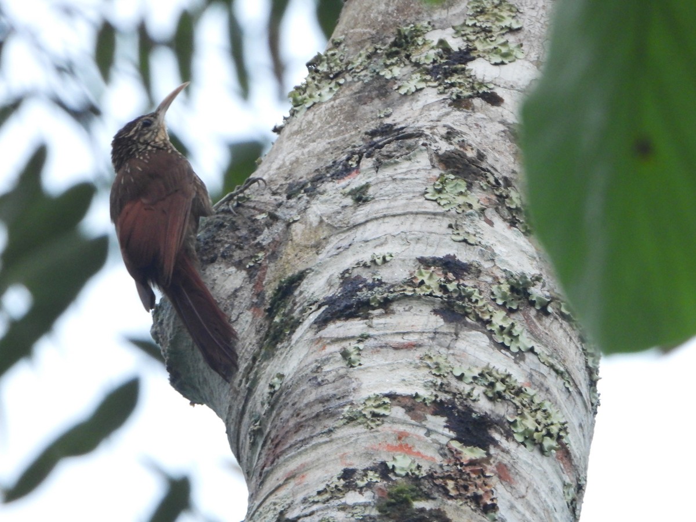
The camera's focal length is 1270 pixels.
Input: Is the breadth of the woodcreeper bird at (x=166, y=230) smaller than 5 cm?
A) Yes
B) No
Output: B
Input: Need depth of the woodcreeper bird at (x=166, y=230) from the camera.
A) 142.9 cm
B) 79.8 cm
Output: B
